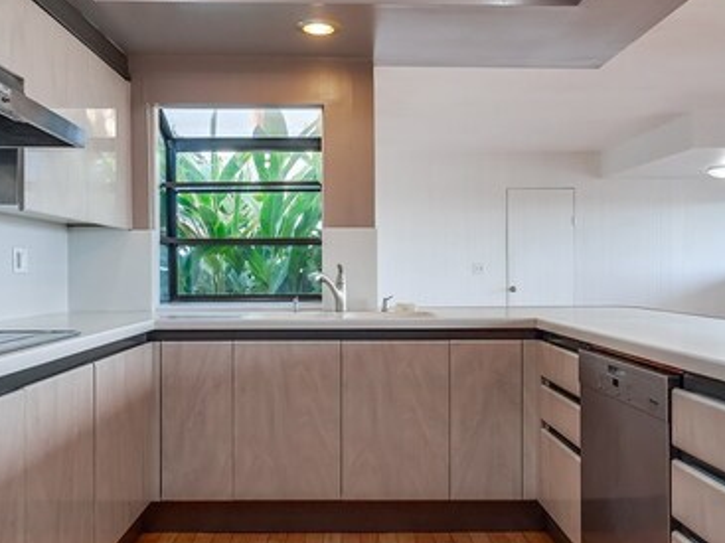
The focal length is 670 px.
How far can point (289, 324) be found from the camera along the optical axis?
106 inches

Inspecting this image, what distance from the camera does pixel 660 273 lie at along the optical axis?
7987 millimetres

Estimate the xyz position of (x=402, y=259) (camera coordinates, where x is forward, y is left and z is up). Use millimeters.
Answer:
(7733, -444, 127)

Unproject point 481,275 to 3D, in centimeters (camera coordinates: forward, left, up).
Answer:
(781, -136, -6)

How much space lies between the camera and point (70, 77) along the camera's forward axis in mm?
2514

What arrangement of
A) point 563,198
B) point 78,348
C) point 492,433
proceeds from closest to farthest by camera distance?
point 78,348, point 492,433, point 563,198

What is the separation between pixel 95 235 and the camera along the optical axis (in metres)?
3.14

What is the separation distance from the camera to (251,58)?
10.6 ft

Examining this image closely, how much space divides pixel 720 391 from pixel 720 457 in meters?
0.13

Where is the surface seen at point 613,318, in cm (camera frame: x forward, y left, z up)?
(253, -93, -18)

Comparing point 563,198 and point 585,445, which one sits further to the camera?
point 563,198

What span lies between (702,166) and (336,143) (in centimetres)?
522

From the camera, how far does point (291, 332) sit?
2.69 metres

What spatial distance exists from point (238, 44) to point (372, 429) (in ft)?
5.95

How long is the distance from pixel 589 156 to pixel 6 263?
6861 mm

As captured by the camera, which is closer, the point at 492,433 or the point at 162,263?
the point at 492,433

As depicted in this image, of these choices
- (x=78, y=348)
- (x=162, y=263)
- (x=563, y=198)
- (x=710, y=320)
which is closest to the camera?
(x=78, y=348)

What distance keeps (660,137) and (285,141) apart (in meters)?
4.23

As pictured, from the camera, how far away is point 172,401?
8.73ft

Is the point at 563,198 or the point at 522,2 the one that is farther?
the point at 563,198

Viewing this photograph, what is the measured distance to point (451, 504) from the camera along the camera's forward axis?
273 cm

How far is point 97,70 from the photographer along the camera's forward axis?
281 cm

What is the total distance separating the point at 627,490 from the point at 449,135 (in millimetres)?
5412
